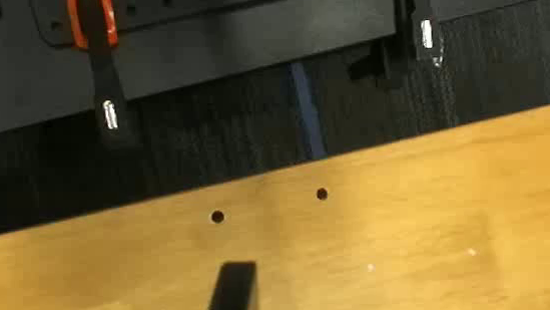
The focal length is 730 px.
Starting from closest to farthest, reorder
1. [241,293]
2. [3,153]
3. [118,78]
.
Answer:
[241,293]
[118,78]
[3,153]

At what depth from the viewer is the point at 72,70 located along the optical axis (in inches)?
21.79

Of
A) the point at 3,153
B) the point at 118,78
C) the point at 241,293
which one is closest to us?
the point at 241,293

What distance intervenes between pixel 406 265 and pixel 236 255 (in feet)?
0.450

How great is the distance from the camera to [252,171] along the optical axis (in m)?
1.351

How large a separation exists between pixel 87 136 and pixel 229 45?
2.698 ft

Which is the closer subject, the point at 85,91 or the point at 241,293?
the point at 241,293

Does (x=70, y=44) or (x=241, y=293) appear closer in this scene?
(x=241, y=293)

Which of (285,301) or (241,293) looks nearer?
(241,293)

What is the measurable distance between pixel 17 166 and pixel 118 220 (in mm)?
815

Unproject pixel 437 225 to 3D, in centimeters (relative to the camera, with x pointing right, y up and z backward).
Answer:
(13.2, -5.7, -58.8)

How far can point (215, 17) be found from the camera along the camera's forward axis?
1.843 ft

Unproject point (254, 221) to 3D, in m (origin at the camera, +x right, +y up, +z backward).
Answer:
(-0.015, -0.052, -0.577)

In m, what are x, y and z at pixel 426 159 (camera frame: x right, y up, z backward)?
(0.122, -0.003, -0.588)

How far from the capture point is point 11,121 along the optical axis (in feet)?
1.809

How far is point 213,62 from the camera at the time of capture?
0.563 m

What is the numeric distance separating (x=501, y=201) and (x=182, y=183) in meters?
0.827

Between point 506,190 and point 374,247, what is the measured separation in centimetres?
12.0

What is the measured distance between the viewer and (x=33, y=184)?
1.318 m

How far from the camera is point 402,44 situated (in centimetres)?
58.3

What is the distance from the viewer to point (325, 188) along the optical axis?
1.909ft

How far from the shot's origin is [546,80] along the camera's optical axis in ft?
4.640

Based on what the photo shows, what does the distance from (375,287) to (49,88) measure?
0.289 meters
